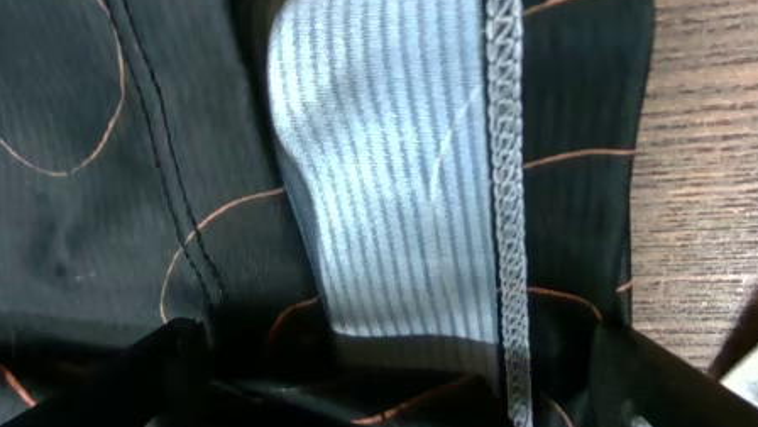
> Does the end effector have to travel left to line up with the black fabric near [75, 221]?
yep
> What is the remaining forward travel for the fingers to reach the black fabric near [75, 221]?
1cm
